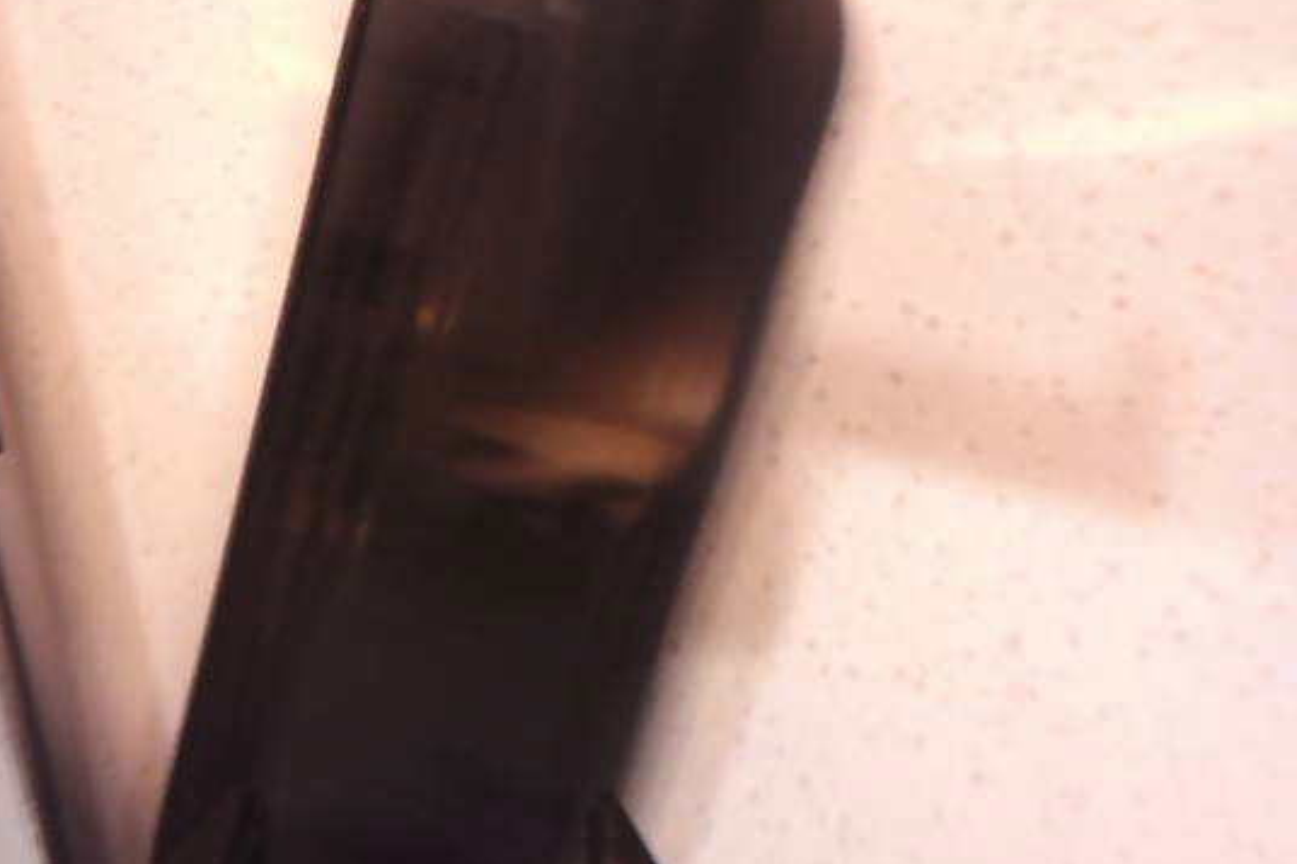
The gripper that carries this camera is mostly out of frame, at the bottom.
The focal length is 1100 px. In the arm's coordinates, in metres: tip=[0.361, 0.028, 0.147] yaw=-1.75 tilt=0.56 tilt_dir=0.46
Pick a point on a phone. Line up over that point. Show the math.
Phone: at (584, 90)
Spot straight below the gripper: (601, 666)
Gap right in the image ≈ -0.003 m
Gap up in the image ≈ 0.071 m
Image right, in the arm's axes = (cos(yaw), sin(yaw)) = (cos(-1.75), sin(-1.75)) = (-0.178, -0.984)
Image up, in the arm's axes = (-sin(yaw), cos(yaw)) = (0.984, -0.178)
Move = gap right * image right + gap up * image up = -0.003 * (-0.178, -0.984) + 0.071 * (0.984, -0.178) = (0.070, -0.010) m
Goal = tip + move = (0.361, 0.028) + (0.070, -0.010) = (0.431, 0.018) m
Length of the move = sqrt(0.070^2 + (-0.010)^2) = 0.071 m
Lined up already (within 0.02 m)? 0.071 >= 0.02, so no
